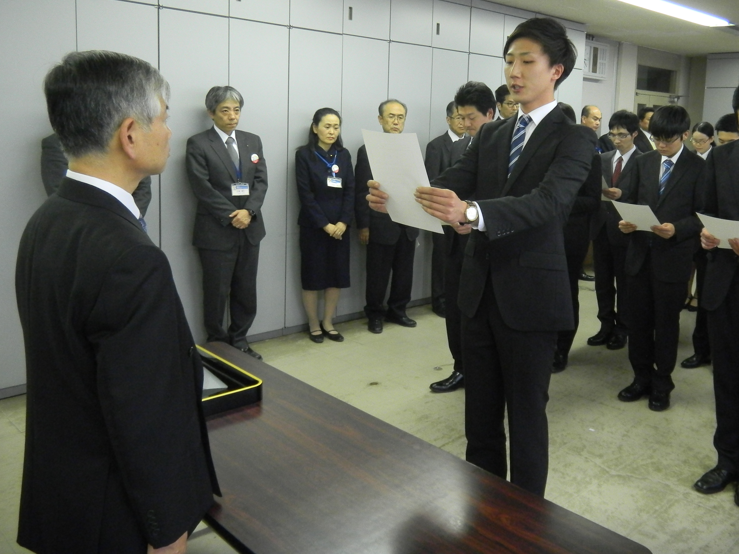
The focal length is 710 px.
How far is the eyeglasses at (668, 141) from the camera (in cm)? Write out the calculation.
Edges: (648, 139), (683, 139)
True size across the view ≈ 19.1 cm
Size in pixels = 683 − 648 = 35 px
Distance = focal length × true size ÷ size in pixels = 710 × 19.1 ÷ 35 = 387.5 cm
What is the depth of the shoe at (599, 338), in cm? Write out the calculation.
Edges: (590, 345), (611, 330)
True size across the view ≈ 18.4 cm
Size in pixels = √((611 − 590)² + (345 − 330)²) = 26 px
Distance = focal length × true size ÷ size in pixels = 710 × 18.4 ÷ 26 = 502.5 cm
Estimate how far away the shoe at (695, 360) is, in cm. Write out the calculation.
Edges: (680, 365), (710, 357)
True size across the view ≈ 21.0 cm
Size in pixels = √((710 − 680)² + (365 − 357)²) = 31 px
Distance = focal length × true size ÷ size in pixels = 710 × 21.0 ÷ 31 = 481.0 cm
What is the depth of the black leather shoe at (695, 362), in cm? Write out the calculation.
Edges: (680, 365), (710, 357)
True size across the view ≈ 21.0 cm
Size in pixels = √((710 − 680)² + (365 − 357)²) = 31 px
Distance = focal length × true size ÷ size in pixels = 710 × 21.0 ÷ 31 = 481.0 cm
